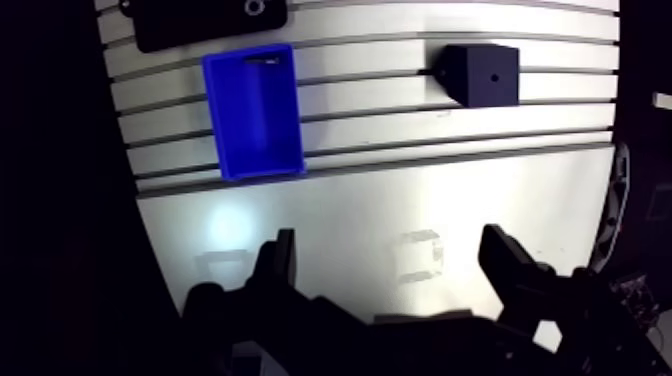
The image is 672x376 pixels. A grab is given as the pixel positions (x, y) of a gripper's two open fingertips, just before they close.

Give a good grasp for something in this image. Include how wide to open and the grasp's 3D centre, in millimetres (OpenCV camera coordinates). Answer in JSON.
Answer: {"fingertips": [[272, 90], [315, 85]], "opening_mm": 51, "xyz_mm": [-32, -122, 438]}

